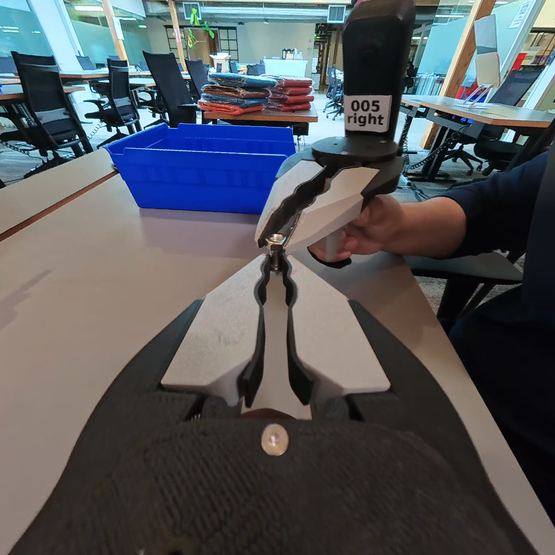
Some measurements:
Q1. What's the camera depth reading for the hex nut seen at (276, 239)? Reply in plain English.
A1. The camera is 140 mm from the hex nut seen at (276, 239).

Q2. What's the camera depth reading for the small steel bolt seen at (275, 264)? Reply in plain English.
A2. The camera is 138 mm from the small steel bolt seen at (275, 264).

Q3. What's the camera depth reading for the grey table seen at (90, 285)? Reply in plain English.
A3. The camera is 275 mm from the grey table seen at (90, 285).

Q4. What's the camera depth reading for the point at (188, 344)? Reply in plain English.
A4. The camera is 76 mm from the point at (188, 344).

